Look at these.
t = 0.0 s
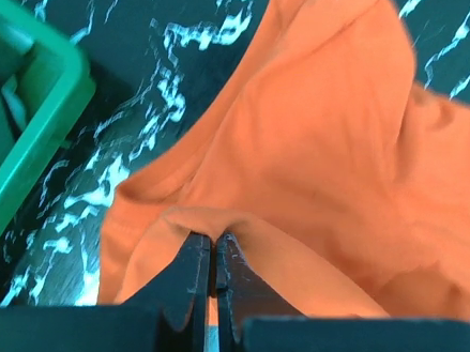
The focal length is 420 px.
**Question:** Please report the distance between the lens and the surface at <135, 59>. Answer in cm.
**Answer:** Around 31.7 centimeters

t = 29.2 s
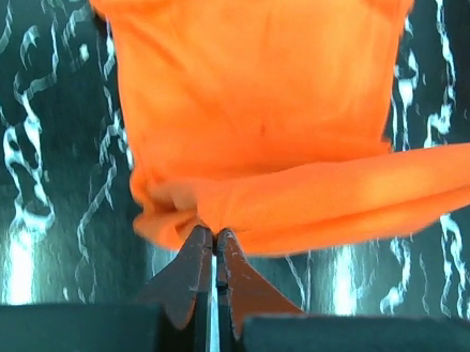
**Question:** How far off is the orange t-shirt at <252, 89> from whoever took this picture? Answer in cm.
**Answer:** Around 31.7 centimeters

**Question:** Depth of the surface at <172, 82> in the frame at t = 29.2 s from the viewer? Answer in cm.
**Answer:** Around 30.6 centimeters

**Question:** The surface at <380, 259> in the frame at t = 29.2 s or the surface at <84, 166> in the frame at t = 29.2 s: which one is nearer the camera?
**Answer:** The surface at <84, 166> in the frame at t = 29.2 s

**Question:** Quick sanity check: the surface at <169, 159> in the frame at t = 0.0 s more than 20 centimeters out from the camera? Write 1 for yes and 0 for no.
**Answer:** 1

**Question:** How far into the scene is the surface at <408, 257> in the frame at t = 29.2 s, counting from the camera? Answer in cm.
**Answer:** Around 34.8 centimeters

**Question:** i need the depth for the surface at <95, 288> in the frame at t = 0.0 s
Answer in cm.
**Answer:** Around 31.6 centimeters

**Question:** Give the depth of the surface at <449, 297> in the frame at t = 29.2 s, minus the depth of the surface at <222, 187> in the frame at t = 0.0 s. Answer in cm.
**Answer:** 6.1 centimeters

